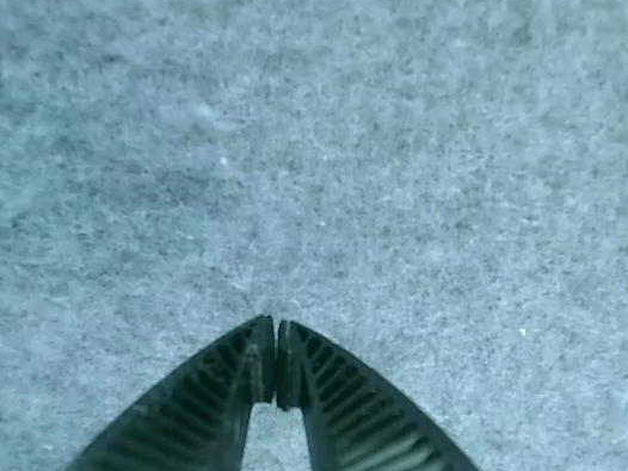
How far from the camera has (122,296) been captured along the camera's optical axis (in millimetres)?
142

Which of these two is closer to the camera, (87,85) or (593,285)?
(87,85)

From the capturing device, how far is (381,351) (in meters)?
0.15

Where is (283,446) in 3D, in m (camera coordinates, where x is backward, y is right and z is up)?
(-0.154, -0.009, -0.060)

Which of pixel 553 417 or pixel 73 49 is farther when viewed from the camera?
pixel 553 417

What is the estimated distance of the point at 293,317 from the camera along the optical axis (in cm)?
14.7

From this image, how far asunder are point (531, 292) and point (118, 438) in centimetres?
11.5

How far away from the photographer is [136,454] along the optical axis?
0.272 feet

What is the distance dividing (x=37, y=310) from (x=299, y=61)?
0.306 ft

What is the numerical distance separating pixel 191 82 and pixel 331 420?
8.8 centimetres

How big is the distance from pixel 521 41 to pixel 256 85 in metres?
0.07

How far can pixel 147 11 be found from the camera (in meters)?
0.13

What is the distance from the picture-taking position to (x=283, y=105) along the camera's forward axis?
13.8 centimetres

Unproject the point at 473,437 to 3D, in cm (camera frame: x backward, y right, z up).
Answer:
(-15.8, 4.7, -5.9)

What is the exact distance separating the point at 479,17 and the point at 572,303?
3.29 inches

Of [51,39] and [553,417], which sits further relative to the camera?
[553,417]

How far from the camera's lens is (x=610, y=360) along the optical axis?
0.518ft

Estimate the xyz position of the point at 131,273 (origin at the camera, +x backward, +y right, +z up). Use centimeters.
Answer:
(-14.1, -4.8, -1.0)

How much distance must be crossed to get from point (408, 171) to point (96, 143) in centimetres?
8.0

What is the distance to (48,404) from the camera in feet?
0.48

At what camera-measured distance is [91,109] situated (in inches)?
5.27
